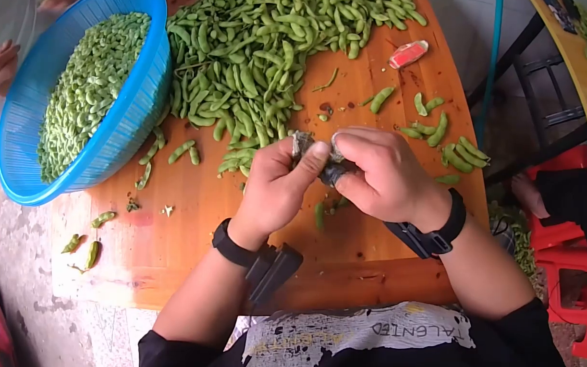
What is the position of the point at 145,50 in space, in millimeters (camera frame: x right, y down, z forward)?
(-183, -171, 309)

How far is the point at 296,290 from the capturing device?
37.0cm

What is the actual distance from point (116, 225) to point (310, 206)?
32.7 centimetres

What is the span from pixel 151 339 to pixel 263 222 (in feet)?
0.703

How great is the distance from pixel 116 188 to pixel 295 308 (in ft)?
1.189

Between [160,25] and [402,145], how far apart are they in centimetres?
33.8

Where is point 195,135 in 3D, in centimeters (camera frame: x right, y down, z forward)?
(-15.4, -7.8, 44.5)

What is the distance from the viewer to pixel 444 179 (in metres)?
0.375

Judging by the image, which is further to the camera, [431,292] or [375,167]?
[431,292]

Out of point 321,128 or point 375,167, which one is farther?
point 321,128

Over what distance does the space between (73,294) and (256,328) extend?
1.336 ft

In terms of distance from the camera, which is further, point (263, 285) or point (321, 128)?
point (321, 128)

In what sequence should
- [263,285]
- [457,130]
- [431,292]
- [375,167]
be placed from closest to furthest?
[375,167] < [263,285] < [431,292] < [457,130]

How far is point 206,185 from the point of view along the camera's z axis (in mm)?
425

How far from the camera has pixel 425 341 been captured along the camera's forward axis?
0.746ft

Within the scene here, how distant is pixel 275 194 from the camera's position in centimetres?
27.0

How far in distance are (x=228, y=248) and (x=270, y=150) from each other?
4.30 inches

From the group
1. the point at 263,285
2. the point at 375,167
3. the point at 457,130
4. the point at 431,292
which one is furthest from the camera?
the point at 457,130

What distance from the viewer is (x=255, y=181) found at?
0.920 feet

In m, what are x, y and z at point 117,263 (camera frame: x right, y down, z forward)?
(-0.296, 0.127, 0.418)

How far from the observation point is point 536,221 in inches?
36.60

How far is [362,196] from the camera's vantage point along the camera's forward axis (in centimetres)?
26.1

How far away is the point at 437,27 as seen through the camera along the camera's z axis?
445 mm
